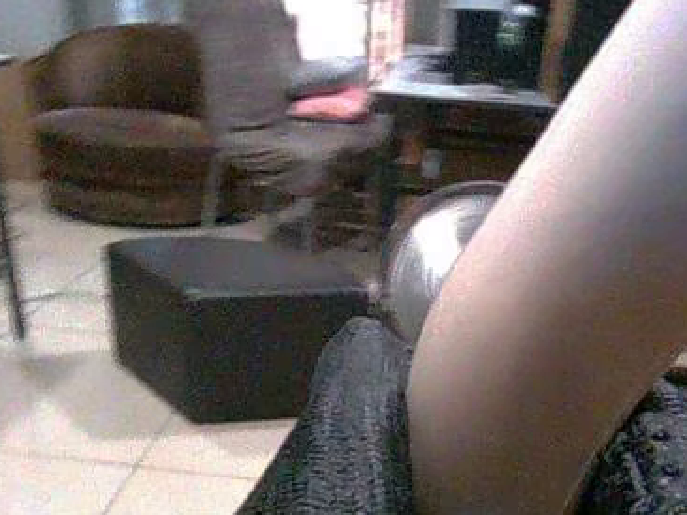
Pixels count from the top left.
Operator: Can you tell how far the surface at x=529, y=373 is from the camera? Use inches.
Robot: 2.5
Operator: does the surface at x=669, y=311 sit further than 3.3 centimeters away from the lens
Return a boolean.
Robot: True
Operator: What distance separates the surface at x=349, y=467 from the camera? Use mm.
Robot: 61
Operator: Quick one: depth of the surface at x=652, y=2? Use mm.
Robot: 63
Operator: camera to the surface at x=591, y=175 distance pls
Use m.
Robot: 0.062
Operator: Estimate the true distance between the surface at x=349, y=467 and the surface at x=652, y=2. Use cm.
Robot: 4.6
